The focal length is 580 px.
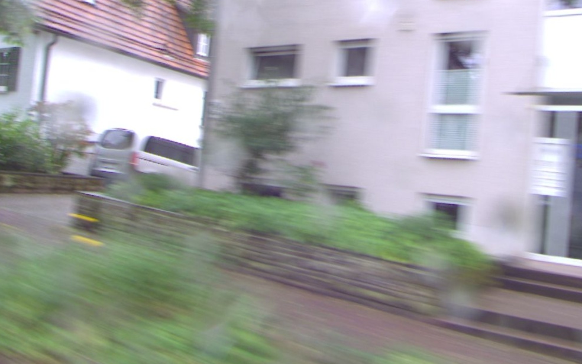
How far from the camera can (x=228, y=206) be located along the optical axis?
8.37 m

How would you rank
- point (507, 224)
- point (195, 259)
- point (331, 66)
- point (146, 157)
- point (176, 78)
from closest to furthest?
1. point (195, 259)
2. point (507, 224)
3. point (331, 66)
4. point (146, 157)
5. point (176, 78)

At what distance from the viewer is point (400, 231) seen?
6.87m

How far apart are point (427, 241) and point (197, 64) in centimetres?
1819

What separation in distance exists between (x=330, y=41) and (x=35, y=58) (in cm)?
1074

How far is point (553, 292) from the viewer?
7.14 m

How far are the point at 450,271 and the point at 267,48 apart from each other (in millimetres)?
7371

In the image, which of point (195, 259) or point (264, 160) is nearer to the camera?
point (195, 259)

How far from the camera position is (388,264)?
21.5ft

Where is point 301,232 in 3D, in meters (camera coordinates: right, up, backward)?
(0.16, -0.61, -7.39)

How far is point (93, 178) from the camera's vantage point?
15.5 metres

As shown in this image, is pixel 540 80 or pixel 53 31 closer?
pixel 540 80

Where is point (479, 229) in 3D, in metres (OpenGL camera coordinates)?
(3.06, -0.74, -9.21)

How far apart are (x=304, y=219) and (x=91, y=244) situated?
10.4ft

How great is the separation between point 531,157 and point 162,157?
11.2 meters

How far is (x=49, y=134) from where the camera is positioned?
16124 mm

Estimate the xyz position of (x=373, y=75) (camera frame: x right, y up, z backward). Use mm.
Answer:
(1538, 1888, -10656)

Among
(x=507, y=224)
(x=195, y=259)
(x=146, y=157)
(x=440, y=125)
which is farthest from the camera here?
(x=146, y=157)

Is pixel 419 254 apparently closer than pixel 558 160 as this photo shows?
Yes

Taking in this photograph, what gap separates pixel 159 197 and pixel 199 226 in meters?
1.33

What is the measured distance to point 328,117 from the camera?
1116cm

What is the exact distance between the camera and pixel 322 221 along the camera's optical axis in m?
7.44

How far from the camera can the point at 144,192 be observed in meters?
9.66
